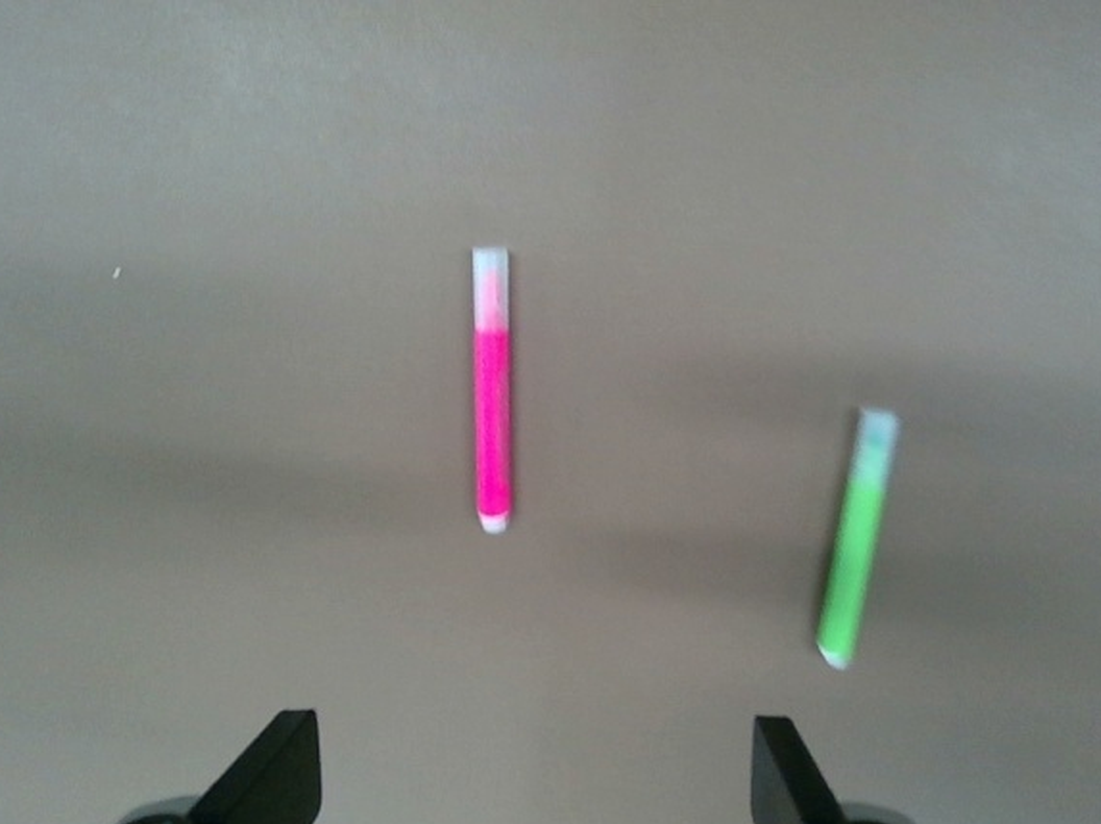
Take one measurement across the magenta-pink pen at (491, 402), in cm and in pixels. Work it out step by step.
Actual span ≈ 13.7 cm
Edge pixels: (490, 248), (493, 532)
Apparent span = √((493 - 490)² + (532 - 248)²) = 284 px
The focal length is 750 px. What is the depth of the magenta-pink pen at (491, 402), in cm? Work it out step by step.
Distance = focal length × actual span / apparent span = 750 × 13.7 / 284 = 36.2 cm
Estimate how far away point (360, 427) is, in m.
0.363
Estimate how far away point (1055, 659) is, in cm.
39.0
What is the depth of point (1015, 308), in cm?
33.5
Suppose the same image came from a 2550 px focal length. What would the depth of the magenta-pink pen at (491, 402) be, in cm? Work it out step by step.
Distance = focal length × actual span / apparent span = 2550 × 13.7 / 284 = 123.0 cm
